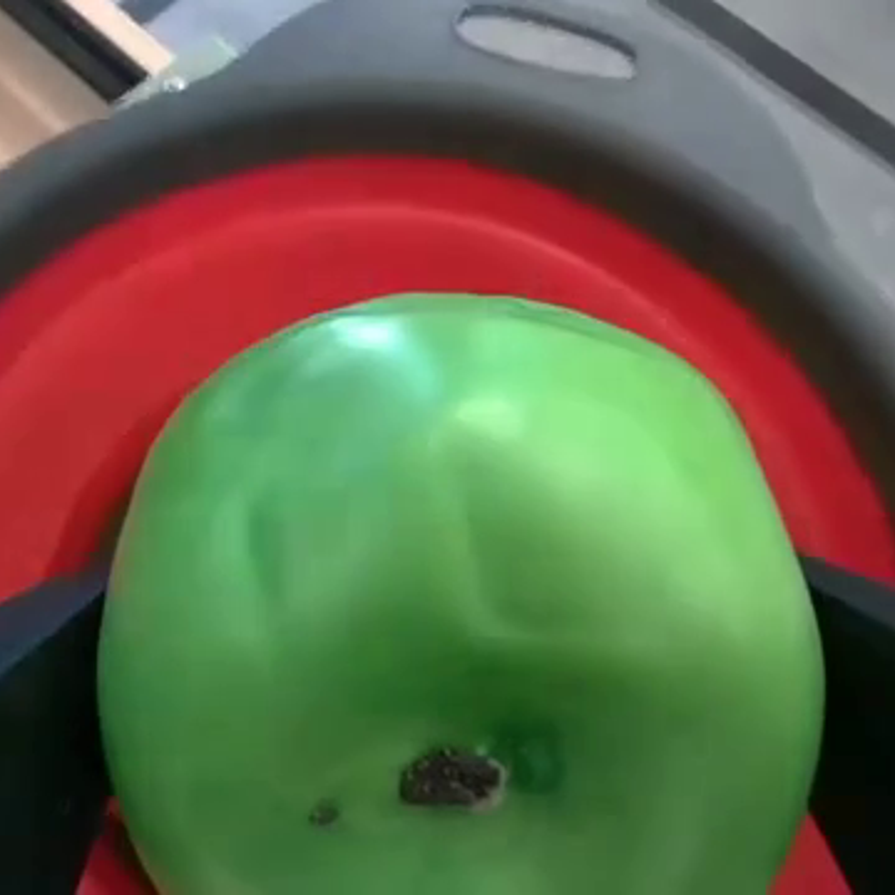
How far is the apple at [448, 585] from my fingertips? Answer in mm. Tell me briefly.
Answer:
The apple at [448, 585] is located 43 mm from the end effector's fingertips.
